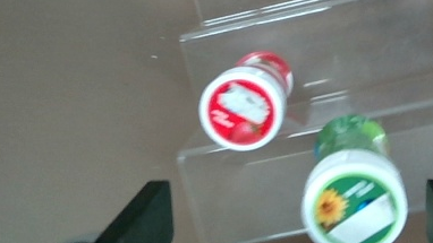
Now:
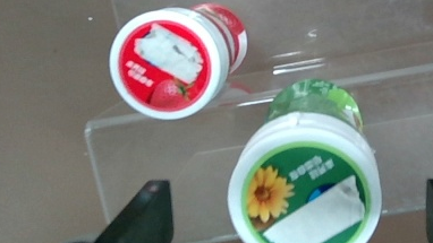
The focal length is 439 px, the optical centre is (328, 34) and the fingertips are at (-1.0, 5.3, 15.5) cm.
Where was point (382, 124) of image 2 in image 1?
[403, 144]
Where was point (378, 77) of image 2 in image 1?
[398, 109]
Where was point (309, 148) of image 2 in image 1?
[356, 176]
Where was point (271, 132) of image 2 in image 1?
[329, 166]
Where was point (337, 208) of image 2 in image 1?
[376, 215]
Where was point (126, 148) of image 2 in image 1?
[210, 170]
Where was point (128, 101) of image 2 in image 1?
[216, 139]
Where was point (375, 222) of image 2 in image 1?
[403, 222]
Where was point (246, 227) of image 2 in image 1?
[316, 230]
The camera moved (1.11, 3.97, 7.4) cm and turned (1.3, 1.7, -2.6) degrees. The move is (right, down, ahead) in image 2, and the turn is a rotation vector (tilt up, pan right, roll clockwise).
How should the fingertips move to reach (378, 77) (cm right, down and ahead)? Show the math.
In image 1: (398, 109)
Lens distortion: small
With the camera's turn undone = (398, 109) rotated by (-1.3, -1.7, 2.6) degrees = (381, 122)
Parallax in y = 122 − 77 = 45 px
Pixels from centre = 122 − 34 = 88 px
Depth = (focal length × move down − pixels from centre × move ahead) / parallax = (439 × 3.97 − 88 × 7.4) / 45 = (1742.83 − 651.2) / 45 = 1091.63 / 45 = 24.3 cm
Right of the camera = (x − centre x) × depth / focal length = (378 − 328) × 24.3 / 439 = 2.8 cm
Down from the camera = (y − centre y) × depth / focal length = (77 − 34) × 24.3 / 439 = 2.4 cm
From the fingertips = (right, down, depth) − fingertips = (2.8, 2.4, 24.3) − (-1.0, 5.3, 15.5) = (3.8, -2.9, 8.8) cm
Would closing now pinch that exact spot? no
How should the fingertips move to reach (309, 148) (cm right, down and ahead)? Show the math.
In image 1: (356, 176)
Lens distortion: small
With the camera's turn undone = (356, 176) rotated by (-1.3, -1.7, 2.6) degrees = (336, 188)
Parallax in y = 188 − 148 = 40 px
Pixels from centre = 188 − 34 = 154 px
Depth = (focal length × move down − pixels from centre × move ahead) / parallax = (439 × 3.97 − 154 × 7.4) / 40 = (1742.83 − 1139.6) / 40 = 603.23 / 40 = 15.1 cm
Right of the camera = (x − centre x) × depth / focal length = (309 − 328) × 15.1 / 439 = -0.7 cm
Down from the camera = (y − centre y) × depth / focal length = (148 − 34) × 15.1 / 439 = 3.9 cm
From the fingertips = (right, down, depth) − fingertips = (-0.7, 3.9, 15.1) − (-1.0, 5.3, 15.5) = (0.3, -1.4, -0.4) cm
Would closing now pinch that exact spot? maybe
